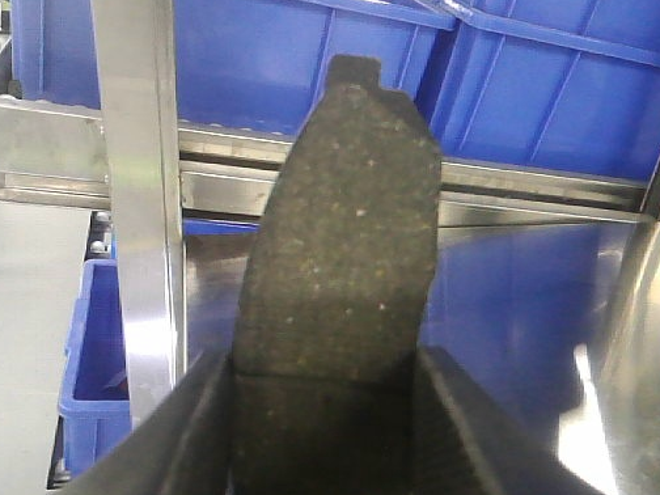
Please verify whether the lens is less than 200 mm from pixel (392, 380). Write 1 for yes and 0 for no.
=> 1
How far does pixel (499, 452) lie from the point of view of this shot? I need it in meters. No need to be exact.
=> 0.08 m
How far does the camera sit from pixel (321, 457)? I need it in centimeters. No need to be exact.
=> 12 cm
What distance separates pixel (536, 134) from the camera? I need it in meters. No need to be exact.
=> 0.80 m
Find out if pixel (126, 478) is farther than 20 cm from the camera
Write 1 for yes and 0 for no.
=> 0
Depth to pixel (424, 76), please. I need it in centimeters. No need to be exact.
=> 80 cm
